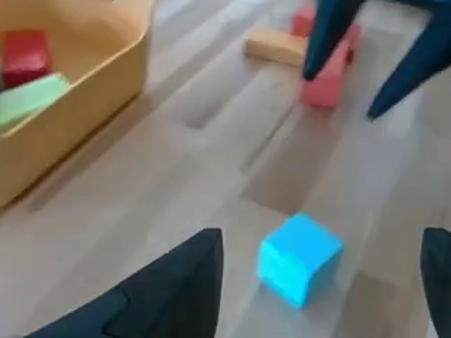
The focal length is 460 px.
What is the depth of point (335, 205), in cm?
29.3
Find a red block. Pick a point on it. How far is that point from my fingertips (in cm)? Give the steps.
Where the fingertips would meet: pixel (327, 252), depth ≈ 11.0 cm
Red block: pixel (24, 51), depth ≈ 32.4 cm
Forward = object depth − fingertip depth = 32.4 − 11.0 = 21.4 cm
Right of the fingertips ≈ -19.5 cm
Down from the fingertips ≈ -10.4 cm
Straight-line distance = √(forward² + right² + down²) = √(21.4² + (-19.5)² + (-10.4)²) = 30.8 cm
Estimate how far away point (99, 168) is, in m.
0.29
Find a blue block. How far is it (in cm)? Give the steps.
Pixel: (299, 250)
Edges: (275, 292), (322, 228)
Size in pixels = √((322 − 275)² + (292 − 228)²) = 79 px
True size ≈ 4.1 cm
Depth = focal length × true size ÷ size in pixels = 460 × 4.1 ÷ 79 = 23.9 cm
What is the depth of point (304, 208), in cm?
28.8
